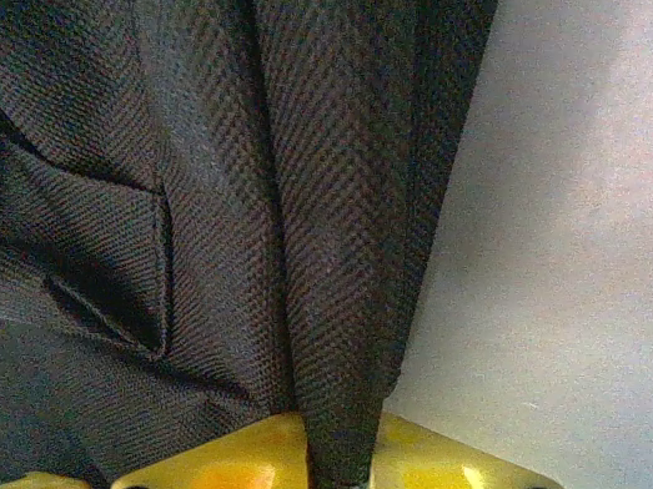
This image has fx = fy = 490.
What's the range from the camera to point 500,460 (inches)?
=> About 2.7 in.
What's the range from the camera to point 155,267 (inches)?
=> About 4.0 in.
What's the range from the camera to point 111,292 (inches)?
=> About 4.4 in.
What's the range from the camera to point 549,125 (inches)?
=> About 2.9 in.
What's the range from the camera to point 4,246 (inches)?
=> About 4.7 in.
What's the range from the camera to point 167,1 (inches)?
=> About 2.5 in.
